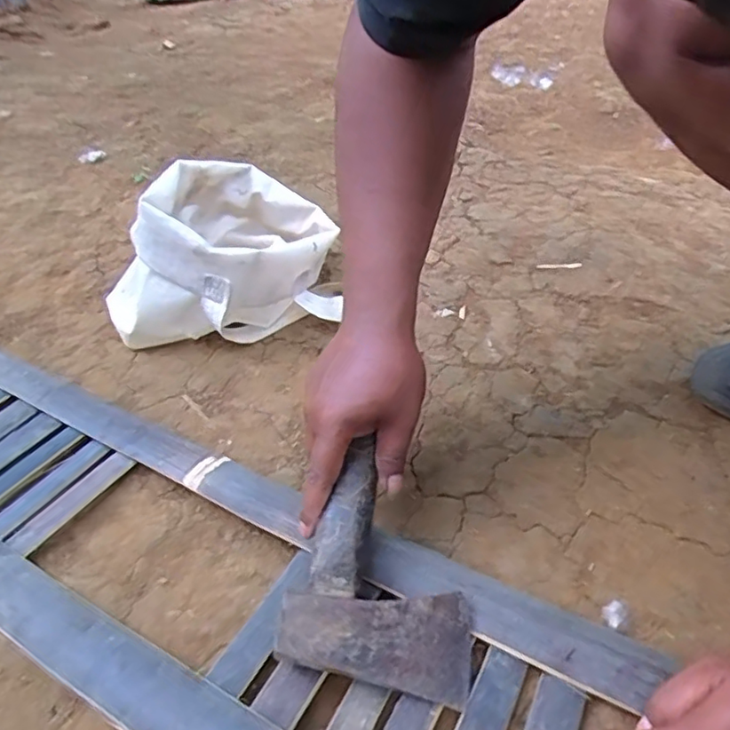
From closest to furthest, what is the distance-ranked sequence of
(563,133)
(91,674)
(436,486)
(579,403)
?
(91,674), (436,486), (579,403), (563,133)

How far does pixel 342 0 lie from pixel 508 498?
2169 mm

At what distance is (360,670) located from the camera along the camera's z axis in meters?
0.36

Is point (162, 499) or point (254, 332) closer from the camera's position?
point (162, 499)

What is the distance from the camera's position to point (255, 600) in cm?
44.7

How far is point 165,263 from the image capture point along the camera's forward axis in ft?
1.97

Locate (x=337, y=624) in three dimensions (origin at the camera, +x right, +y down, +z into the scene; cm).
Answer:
(-1.7, 16.2, 37.3)

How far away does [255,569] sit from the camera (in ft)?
1.53

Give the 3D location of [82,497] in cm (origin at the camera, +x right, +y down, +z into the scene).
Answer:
(-24.5, 11.5, 51.4)

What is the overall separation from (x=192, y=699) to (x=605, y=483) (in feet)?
1.11

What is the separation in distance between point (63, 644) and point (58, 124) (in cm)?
130.5

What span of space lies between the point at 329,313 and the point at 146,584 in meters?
0.33

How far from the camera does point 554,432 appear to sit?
529 mm

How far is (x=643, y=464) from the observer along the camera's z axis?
0.49 m

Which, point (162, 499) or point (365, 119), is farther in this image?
point (162, 499)

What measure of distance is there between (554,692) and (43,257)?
34.48 inches

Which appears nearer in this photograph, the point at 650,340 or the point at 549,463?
the point at 549,463

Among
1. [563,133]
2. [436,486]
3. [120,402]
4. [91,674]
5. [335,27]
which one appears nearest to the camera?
[91,674]

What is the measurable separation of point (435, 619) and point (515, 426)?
205 millimetres

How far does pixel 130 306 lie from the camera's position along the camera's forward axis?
65.3 centimetres

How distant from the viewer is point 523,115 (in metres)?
1.12

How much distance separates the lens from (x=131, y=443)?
543 mm

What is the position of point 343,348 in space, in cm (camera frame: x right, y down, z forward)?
(-1.6, -1.2, 43.2)
